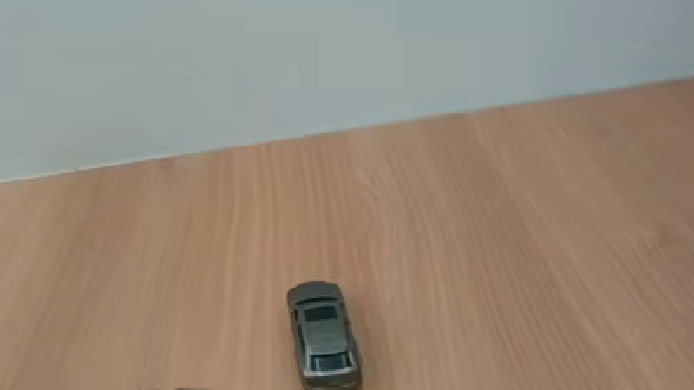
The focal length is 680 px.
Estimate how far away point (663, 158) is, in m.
0.38
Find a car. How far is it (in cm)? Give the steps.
Pixel: (327, 351)
Endpoints: (293, 344), (351, 333)
Apparent size = √((351 - 293)² + (344 - 333)²) = 59 px
Real size ≈ 2.5 cm
Distance = focal length · real size / apparent size = 680 · 2.5 / 59 = 28.8 cm
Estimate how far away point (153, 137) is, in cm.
48.9
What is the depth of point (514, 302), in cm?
31.1
